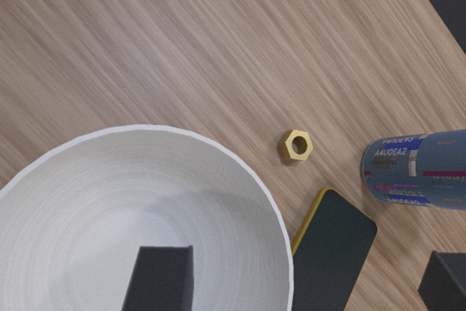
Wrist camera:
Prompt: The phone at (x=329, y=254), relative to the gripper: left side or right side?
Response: right

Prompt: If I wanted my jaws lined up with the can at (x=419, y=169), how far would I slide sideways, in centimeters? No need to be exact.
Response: right by 14 cm

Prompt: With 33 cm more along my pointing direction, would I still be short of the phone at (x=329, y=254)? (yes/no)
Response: no

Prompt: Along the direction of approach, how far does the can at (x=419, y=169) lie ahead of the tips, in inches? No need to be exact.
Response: about 7 in

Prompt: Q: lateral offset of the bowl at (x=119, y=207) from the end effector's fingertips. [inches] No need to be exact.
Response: left by 4 in

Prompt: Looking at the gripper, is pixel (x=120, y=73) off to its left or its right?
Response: left

